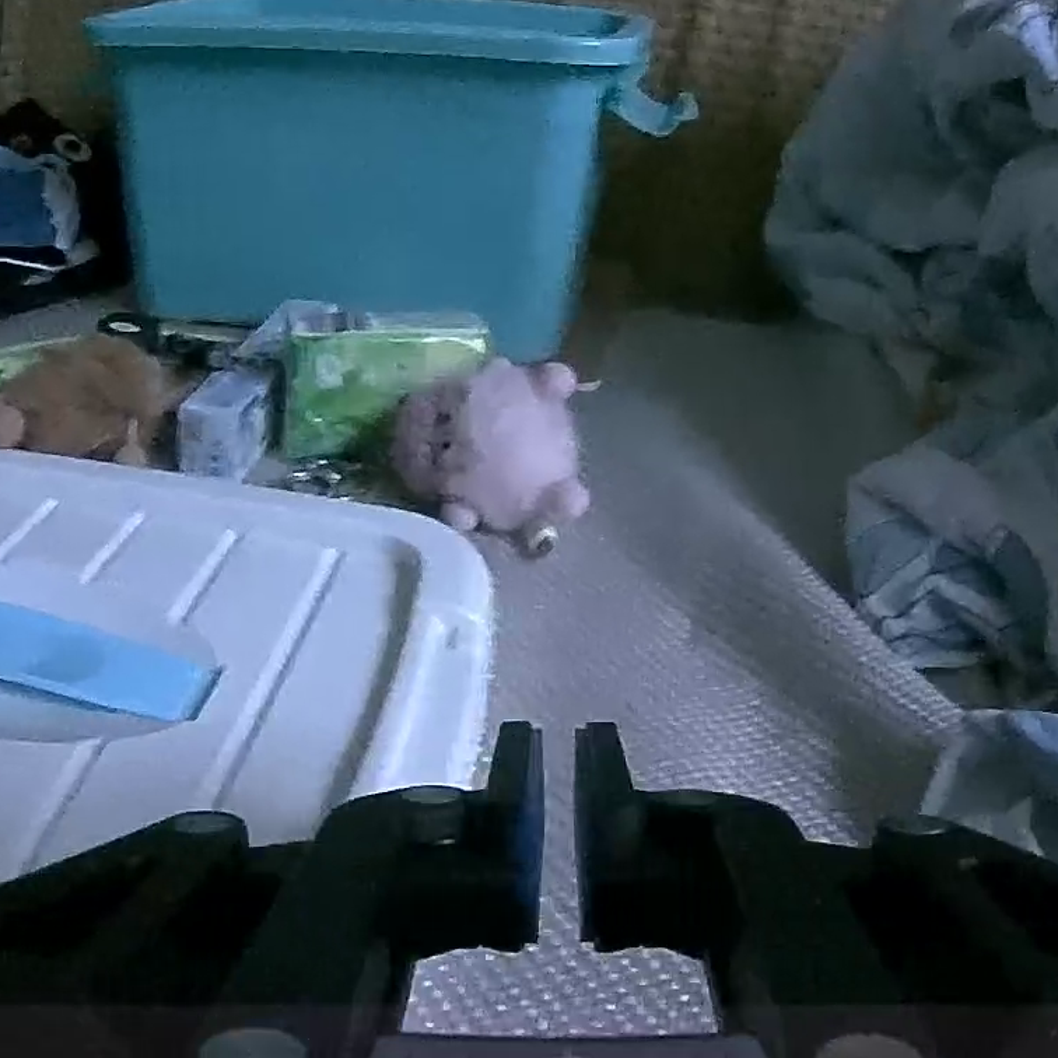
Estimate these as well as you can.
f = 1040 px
In standard image pixel coordinates, would the check x(the lid) > x(the pink toy) pass?
(a) yes
(b) no
Answer: b
To move the lid closer to the middle of the picture, which way would it have to go, right or left?
(a) left
(b) right
Answer: b
Tearing strips off a print of this image starting at its top, which of the lid or the pink toy is torn away first?
(a) the lid
(b) the pink toy
Answer: b
